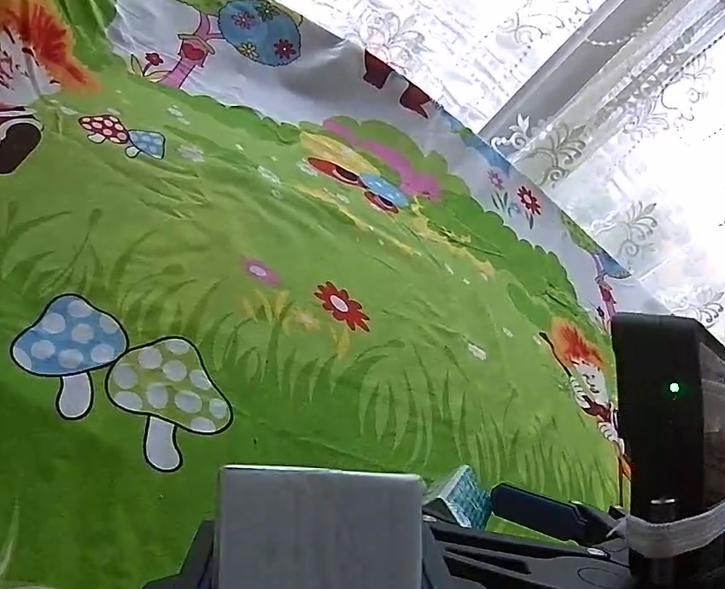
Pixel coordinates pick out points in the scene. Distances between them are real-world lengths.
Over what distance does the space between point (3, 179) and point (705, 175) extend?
0.85 m

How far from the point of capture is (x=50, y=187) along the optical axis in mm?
254

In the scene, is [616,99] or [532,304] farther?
[616,99]

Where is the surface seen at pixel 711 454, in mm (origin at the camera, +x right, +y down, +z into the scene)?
(99, 38, 118)

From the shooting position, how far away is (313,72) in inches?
21.51

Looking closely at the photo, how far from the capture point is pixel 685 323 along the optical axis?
132 millimetres

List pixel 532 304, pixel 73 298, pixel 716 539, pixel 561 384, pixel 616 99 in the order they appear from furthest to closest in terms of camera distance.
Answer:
pixel 616 99 > pixel 532 304 > pixel 561 384 > pixel 73 298 > pixel 716 539

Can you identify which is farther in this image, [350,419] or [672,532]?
[350,419]

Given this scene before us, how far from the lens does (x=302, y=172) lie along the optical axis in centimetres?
42.9

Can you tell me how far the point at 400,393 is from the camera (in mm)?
314

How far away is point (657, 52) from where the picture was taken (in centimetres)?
57.4

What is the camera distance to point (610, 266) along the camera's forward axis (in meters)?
0.74

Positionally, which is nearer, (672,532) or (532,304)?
(672,532)

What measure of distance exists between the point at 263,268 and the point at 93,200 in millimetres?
109

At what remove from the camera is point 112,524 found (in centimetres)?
16.3

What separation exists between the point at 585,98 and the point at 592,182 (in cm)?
13.0

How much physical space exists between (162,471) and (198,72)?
39.3cm

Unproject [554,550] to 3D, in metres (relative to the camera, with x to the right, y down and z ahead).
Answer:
(0.059, 0.073, 0.136)

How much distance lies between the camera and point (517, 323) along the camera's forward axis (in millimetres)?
496

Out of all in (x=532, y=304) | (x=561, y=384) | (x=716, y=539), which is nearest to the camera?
(x=716, y=539)

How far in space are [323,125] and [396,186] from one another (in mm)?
98

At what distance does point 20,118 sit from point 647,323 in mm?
350

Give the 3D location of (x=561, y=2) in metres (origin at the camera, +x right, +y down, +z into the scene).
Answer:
(0.271, -0.404, 0.598)
